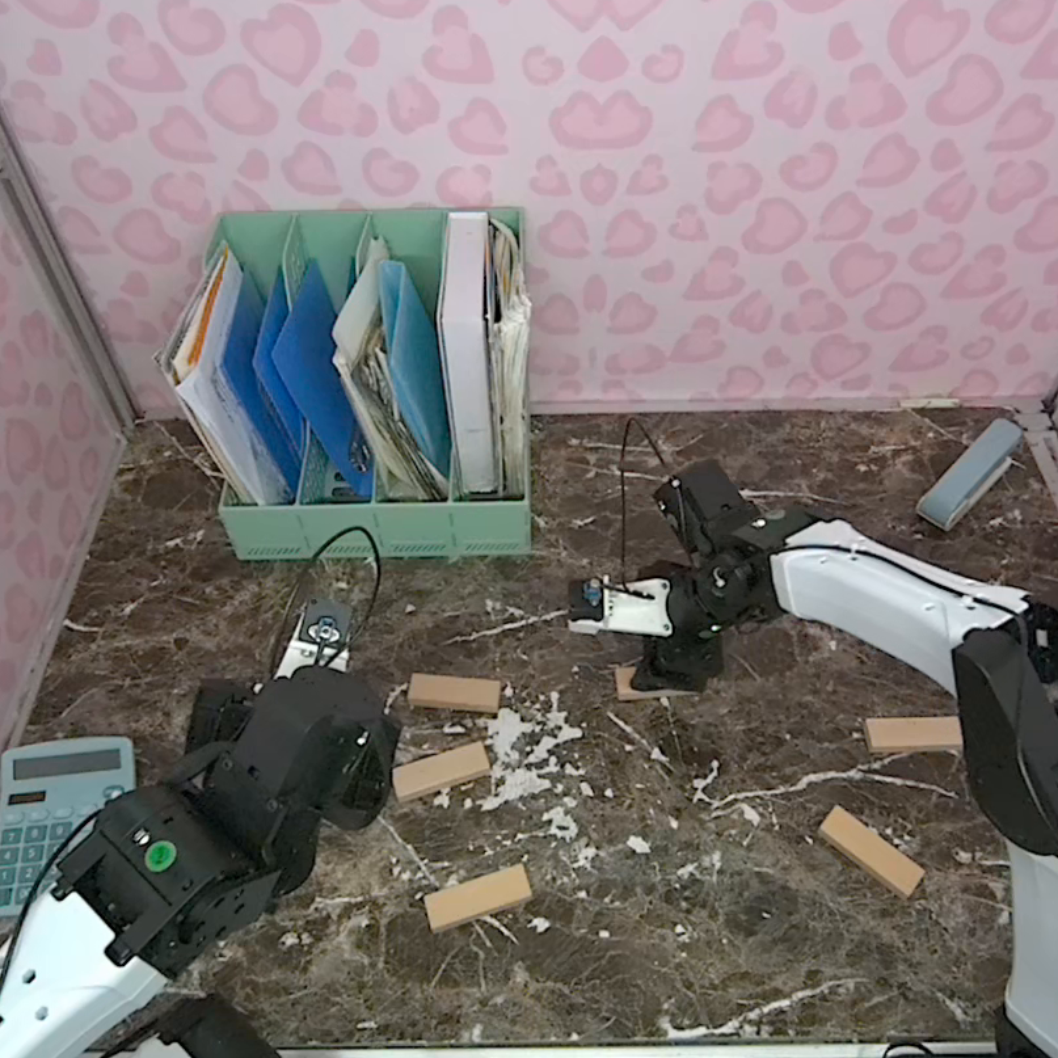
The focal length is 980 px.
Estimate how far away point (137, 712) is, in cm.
97.8
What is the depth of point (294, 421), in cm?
103.4
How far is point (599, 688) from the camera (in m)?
0.987
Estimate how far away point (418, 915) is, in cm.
84.8
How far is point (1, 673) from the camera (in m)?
1.018
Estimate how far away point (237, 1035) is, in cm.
67.5
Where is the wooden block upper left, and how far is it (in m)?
(464, 694), 0.986 m
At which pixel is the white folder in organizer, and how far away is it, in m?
(467, 342), 0.961 m
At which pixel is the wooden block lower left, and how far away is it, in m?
(506, 889), 0.858 m
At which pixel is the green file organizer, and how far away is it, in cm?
(344, 383), 97.3 cm
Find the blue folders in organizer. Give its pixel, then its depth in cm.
(291, 380), 100.8 cm
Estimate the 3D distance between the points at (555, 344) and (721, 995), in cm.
73.6
